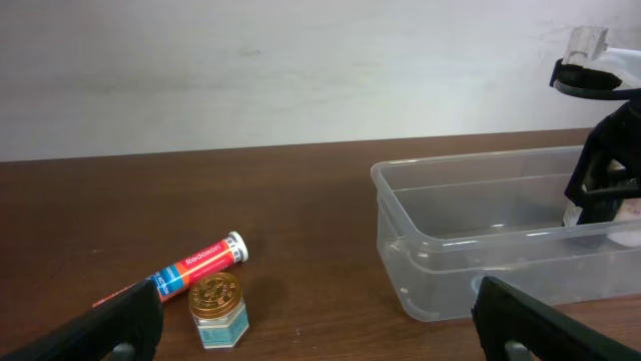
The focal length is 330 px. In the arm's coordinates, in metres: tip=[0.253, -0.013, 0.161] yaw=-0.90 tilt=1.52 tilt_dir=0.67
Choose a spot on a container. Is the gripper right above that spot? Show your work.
Container: pixel (473, 207)
Spot straight below the gripper: below the image
Gap right in the image ≈ 0.173 m
Gap up in the image ≈ 0.242 m
Image right, in the arm's axes = (cos(yaw), sin(yaw)) = (cos(-0.90), sin(-0.90)) = (0.622, -0.783)
Image up, in the arm's axes = (-sin(yaw), cos(yaw)) = (0.783, 0.622)
Move = gap right · image right + gap up · image up = 0.173 · (0.622, -0.783) + 0.242 · (0.783, 0.622) = (0.297, 0.015) m
Target = tip + move = (0.253, -0.013) + (0.297, 0.015) = (0.550, 0.002) m
Distance to move = √(0.297² + 0.015²) = 0.297 m
Lined up (within 0.02 m)? 0.297 ≥ 0.02, so no
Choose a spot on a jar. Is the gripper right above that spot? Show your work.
Jar: pixel (216, 304)
Spot straight below the gripper: below the image
Gap right in the image ≈ -0.079 m
Gap up in the image ≈ 0.101 m
Image right, in the arm's axes = (cos(yaw), sin(yaw)) = (cos(-0.90), sin(-0.90)) = (0.622, -0.783)
Image up, in the arm's axes = (-sin(yaw), cos(yaw)) = (0.783, 0.622)
Move = gap right · image right + gap up · image up = -0.079 · (0.622, -0.783) + 0.101 · (0.783, 0.622) = (0.030, 0.125) m
Target = tip + move = (0.253, -0.013) + (0.030, 0.125) = (0.283, 0.112) m
Distance to move = √(0.030² + 0.125²) = 0.129 m
Lined up (within 0.02 m)? 0.129 ≥ 0.02, so no
